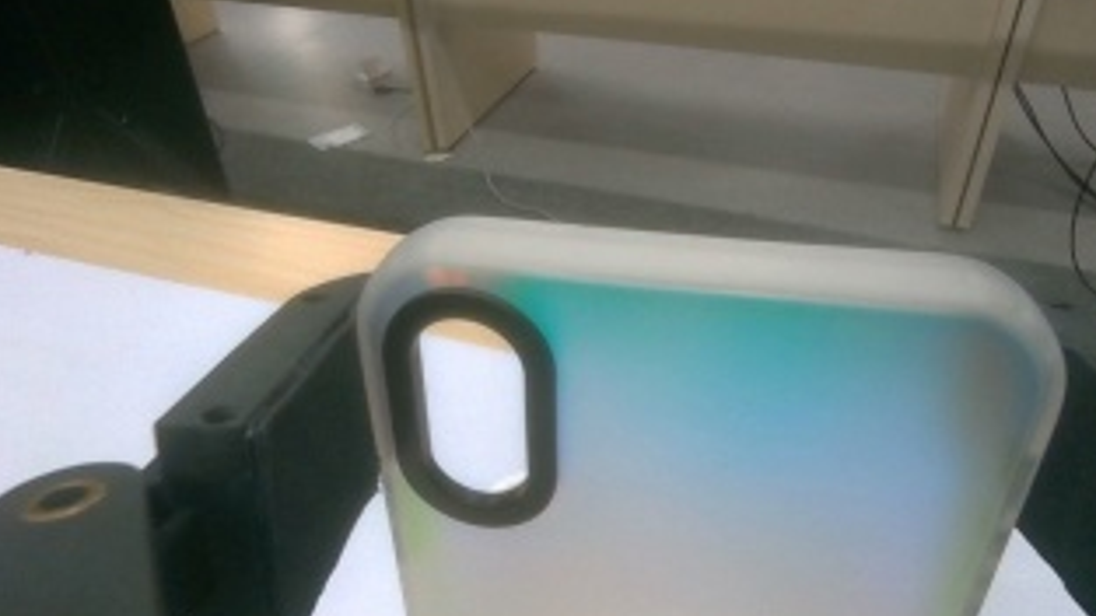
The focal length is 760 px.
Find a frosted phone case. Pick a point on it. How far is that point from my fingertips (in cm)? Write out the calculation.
Where the fingertips would meet: at (662, 308), depth ≈ 11.2 cm
Frosted phone case: at (796, 397), depth ≈ 7.3 cm
Ahead = object depth − fingertip depth = 7.3 − 11.2 = -3.9 cm
Right of the fingertips ≈ 1.0 cm
Down from the fingertips ≈ 0.6 cm
Straight-line distance = √(ahead² + right² + down²) = √((-3.9)² + 1.0² + 0.6²) = 4.1 cm
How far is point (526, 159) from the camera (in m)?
1.81
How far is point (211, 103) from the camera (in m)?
2.11
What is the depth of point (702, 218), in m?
1.59
